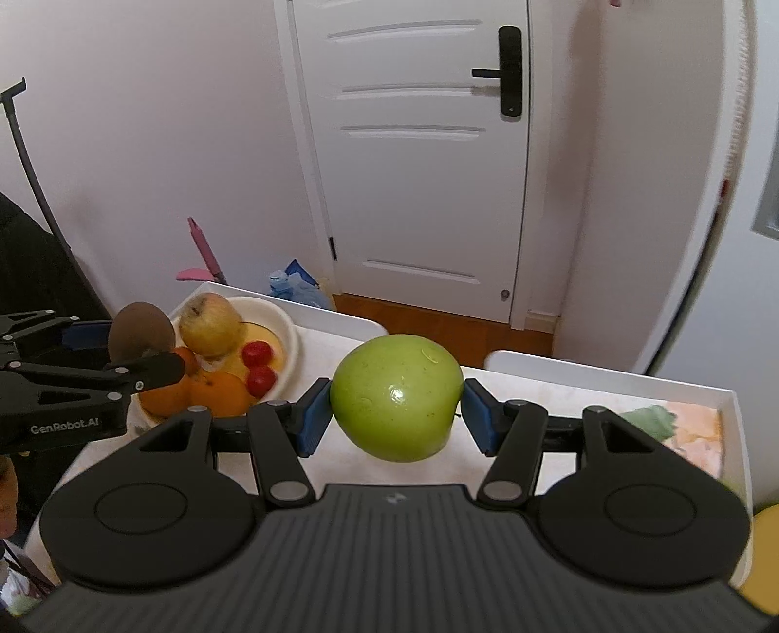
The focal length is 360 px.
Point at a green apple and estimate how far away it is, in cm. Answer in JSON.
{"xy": [396, 392], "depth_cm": 11.6}
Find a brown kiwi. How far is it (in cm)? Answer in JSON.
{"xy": [141, 330], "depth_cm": 17.2}
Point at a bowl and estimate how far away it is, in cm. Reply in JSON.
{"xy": [255, 310], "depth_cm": 41.7}
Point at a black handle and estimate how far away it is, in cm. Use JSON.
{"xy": [510, 36], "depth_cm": 76.6}
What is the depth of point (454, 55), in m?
0.874
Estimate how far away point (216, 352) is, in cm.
36.5
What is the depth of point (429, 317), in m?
1.523
